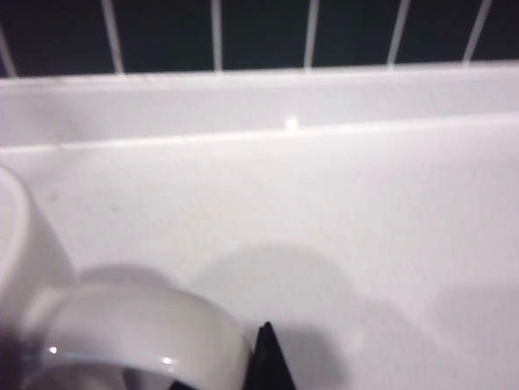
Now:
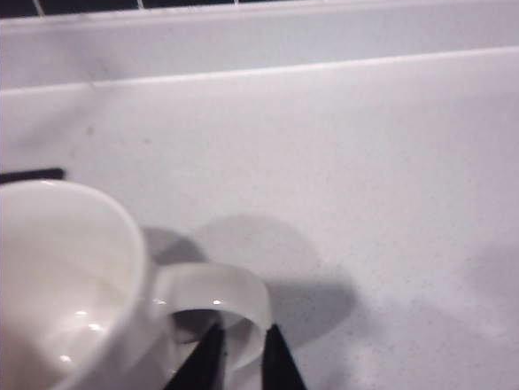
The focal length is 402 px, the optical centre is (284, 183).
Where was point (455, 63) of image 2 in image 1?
[432, 133]
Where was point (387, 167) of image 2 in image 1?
[372, 242]
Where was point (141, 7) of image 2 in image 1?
[118, 72]
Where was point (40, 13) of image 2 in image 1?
[11, 76]
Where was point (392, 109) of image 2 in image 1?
[374, 178]
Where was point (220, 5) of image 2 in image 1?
[201, 73]
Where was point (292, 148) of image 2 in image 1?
[273, 219]
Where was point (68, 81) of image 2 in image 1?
[35, 144]
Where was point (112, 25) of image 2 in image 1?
[86, 89]
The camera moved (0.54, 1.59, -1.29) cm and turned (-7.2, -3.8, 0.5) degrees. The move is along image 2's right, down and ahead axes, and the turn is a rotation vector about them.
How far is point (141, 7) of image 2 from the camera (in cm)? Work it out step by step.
Same point in image 1: (118, 72)
Lens distortion: small
With the camera's turn undone = (118, 72) rotated by (7.2, 3.8, -0.5) degrees = (141, 20)
Shift in y = 20 − 7 = 13 px
Pixels from centre = 20 − 183 = -163 px
Depth = (focal length × move down − pixels from centre × move ahead) / shift = (402 × 1.59 − (-163) × (-1.29)) / 13 = (639.18 − 210.27) / 13 = 428.91 / 13 = 33.0 cm
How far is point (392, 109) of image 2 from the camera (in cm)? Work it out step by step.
Same point in image 1: (374, 178)
Lens distortion: small
With the camera's turn undone = (374, 178) rotated by (7.2, 3.8, -0.5) degrees = (403, 126)
Shift in y = 126 − 109 = 17 px
Pixels from centre = 126 − 183 = -57 px
Depth = (focal length × move down − pixels from centre × move ahead) / shift = (402 × 1.59 − (-57) × (-1.29)) / 17 = (639.18 − 73.53) / 17 = 565.65 / 17 = 33.3 cm
